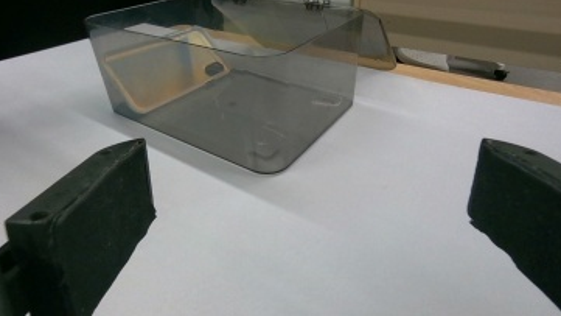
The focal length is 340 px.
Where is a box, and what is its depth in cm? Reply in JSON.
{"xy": [261, 91], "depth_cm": 23.1}
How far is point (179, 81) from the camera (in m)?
0.272
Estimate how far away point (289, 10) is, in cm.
37.8
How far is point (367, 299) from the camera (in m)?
0.178
